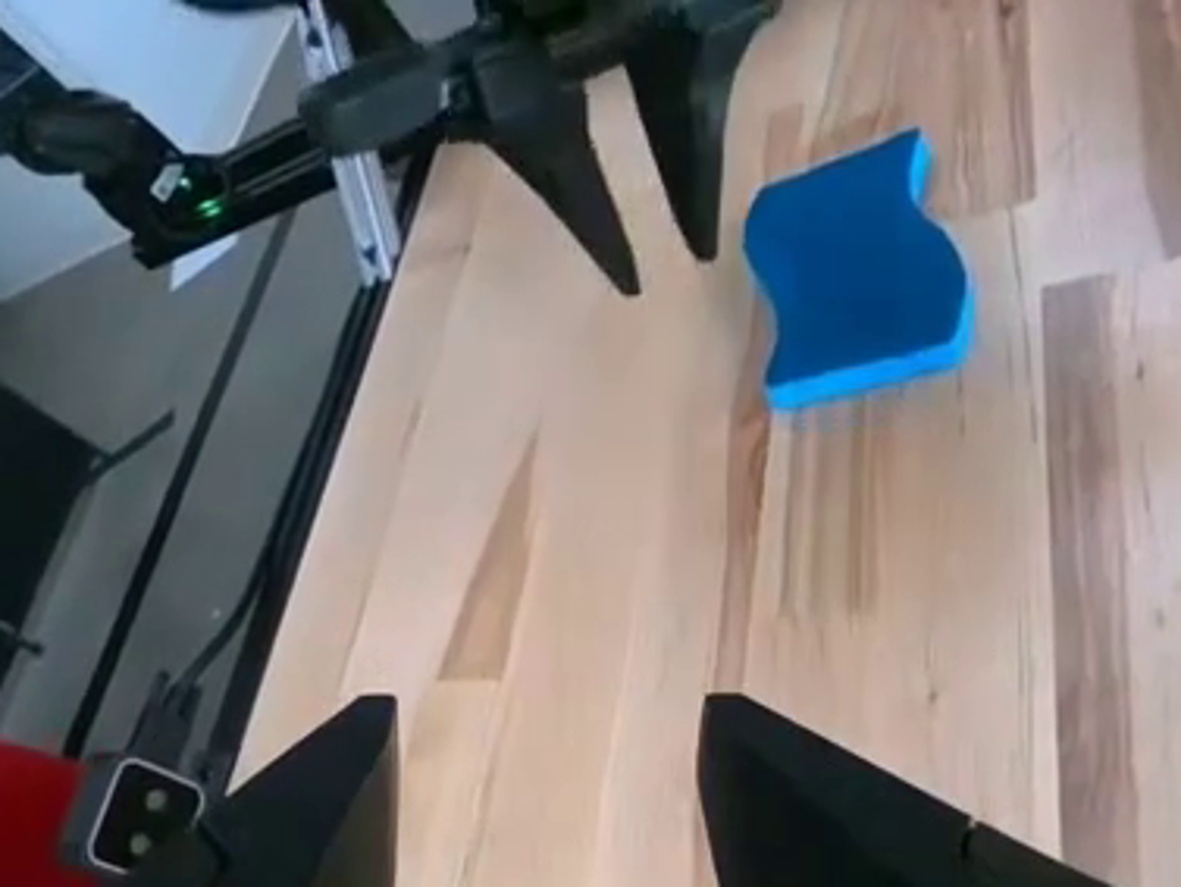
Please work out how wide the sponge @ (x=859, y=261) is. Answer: 7 cm
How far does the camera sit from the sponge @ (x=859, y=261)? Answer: 36 cm
